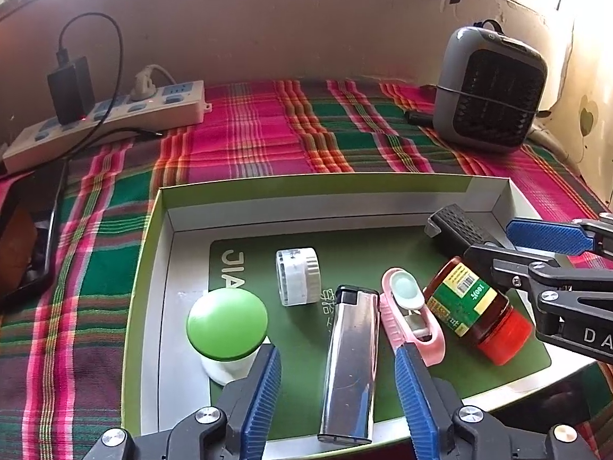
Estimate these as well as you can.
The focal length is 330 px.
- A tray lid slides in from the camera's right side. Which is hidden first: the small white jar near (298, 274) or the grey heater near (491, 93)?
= the grey heater
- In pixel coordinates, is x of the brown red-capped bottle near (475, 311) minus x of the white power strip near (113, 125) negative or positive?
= positive
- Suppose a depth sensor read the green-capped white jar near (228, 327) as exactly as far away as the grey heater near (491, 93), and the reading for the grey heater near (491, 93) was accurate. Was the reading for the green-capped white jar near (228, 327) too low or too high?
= too high
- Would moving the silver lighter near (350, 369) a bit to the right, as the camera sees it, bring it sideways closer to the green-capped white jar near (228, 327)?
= no
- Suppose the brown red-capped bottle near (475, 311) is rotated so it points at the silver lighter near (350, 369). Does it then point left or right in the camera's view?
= left
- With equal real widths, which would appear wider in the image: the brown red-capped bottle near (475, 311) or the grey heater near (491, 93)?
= the brown red-capped bottle
